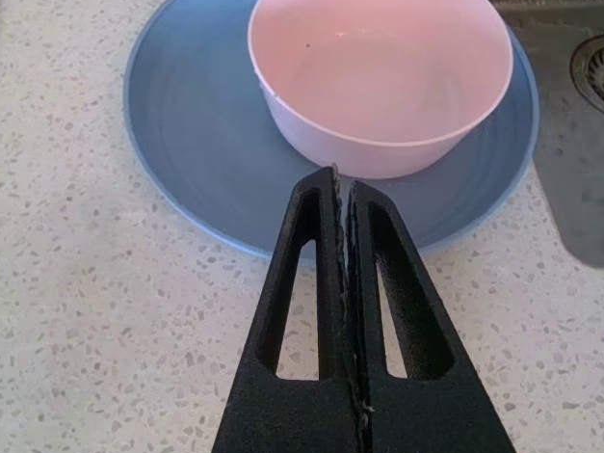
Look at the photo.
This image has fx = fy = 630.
**Question:** In terms of depth, which comes first from the camera: the surface at <544, 100> or the surface at <109, 279>?
**Answer:** the surface at <109, 279>

**Question:** Next: the surface at <590, 311> or the surface at <36, 62>, which is closer to the camera?
**Answer:** the surface at <590, 311>

**Question:** Find the distance between the surface at <357, 13> and the camera.
**Answer:** 33.0 centimeters

**Question:** is the camera less than 13 centimeters away from the surface at <30, 131>
**Answer:** no

